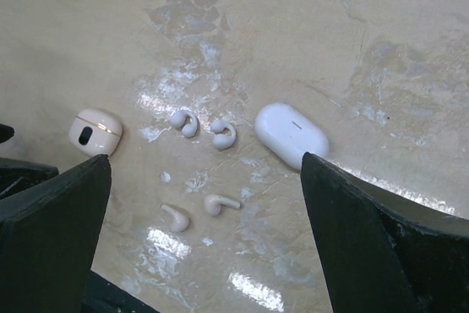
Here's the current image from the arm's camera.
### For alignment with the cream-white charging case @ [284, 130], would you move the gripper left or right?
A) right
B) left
A)

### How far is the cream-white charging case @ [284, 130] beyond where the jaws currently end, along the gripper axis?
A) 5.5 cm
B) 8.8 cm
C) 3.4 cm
B)

